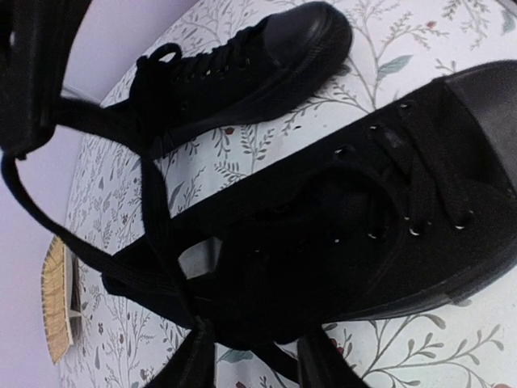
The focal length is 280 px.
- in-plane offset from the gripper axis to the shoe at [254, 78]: left: 0.2 cm; up: 7.9 cm
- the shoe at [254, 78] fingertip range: 14.4 cm
